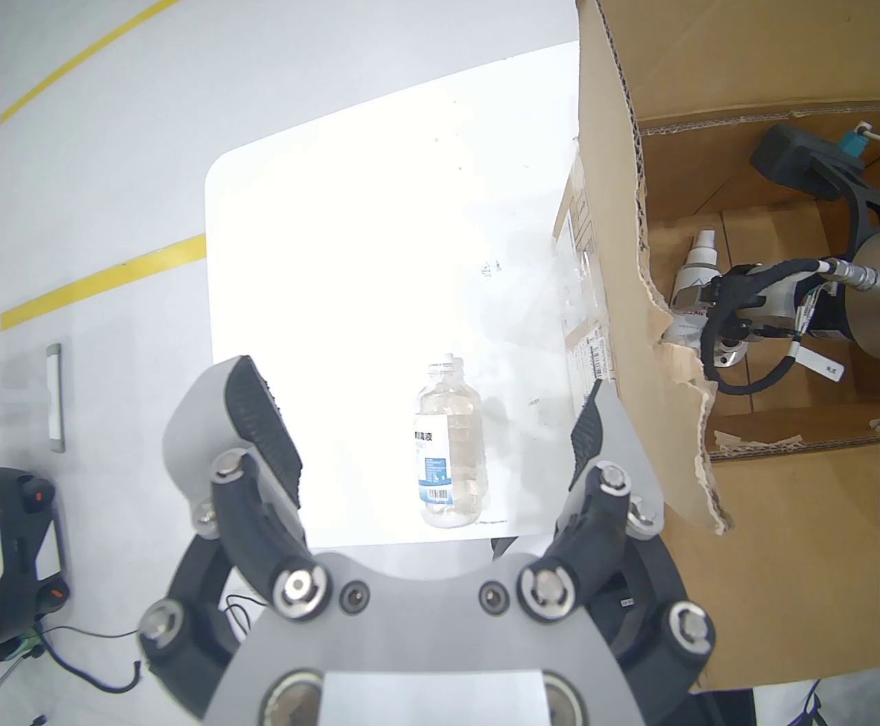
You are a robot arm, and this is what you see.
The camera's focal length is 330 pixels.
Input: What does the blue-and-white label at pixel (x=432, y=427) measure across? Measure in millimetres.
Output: around 26 mm
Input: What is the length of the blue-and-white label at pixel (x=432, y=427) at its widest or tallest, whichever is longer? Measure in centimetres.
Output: around 7.0 cm
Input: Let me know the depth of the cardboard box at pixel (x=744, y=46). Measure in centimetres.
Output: around 17.2 cm
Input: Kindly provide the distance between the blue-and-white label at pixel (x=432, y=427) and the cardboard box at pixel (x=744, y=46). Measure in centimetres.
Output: around 32.5 cm
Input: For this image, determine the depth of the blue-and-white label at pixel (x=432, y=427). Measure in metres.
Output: around 0.254 m
